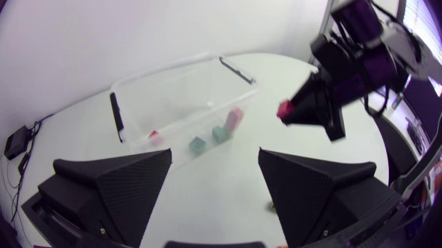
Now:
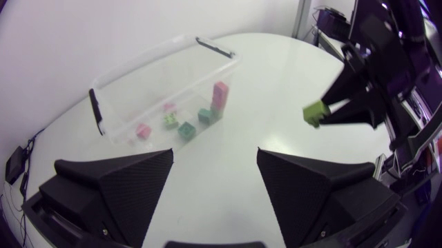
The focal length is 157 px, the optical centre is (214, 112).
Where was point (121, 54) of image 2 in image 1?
[142, 57]
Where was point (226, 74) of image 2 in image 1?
[245, 102]
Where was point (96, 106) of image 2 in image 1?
[117, 112]
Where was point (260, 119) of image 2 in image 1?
[267, 143]
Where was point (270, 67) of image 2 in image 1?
[284, 93]
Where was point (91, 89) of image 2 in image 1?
[112, 93]
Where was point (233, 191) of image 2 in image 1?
[233, 207]
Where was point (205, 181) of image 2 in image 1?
[208, 195]
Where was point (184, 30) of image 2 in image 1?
[207, 43]
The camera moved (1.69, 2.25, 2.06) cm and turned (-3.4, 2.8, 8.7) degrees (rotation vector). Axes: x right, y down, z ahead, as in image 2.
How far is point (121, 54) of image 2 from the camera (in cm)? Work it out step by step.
Same point in image 1: (142, 57)
Lens distortion: too large to triangulate
Depth by eye ≈ 51.1 cm
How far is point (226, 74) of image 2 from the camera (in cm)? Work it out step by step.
Same point in image 1: (245, 102)
Lens distortion: small
Without the rotation = (245, 102) rotated by (3.4, -2.8, -8.7) degrees = (235, 89)
Parallax in y = 89 - 74 = 15 px
Pixels from centre = 89 - 112 = -23 px
Depth = (focal length * move down - pixels from centre * move ahead) / parallax = (157 * 2.25 - (-23) * 2.06) / 15 = (353.25 - (-47.38)) / 15 = 400.63 / 15 = 26.7 cm
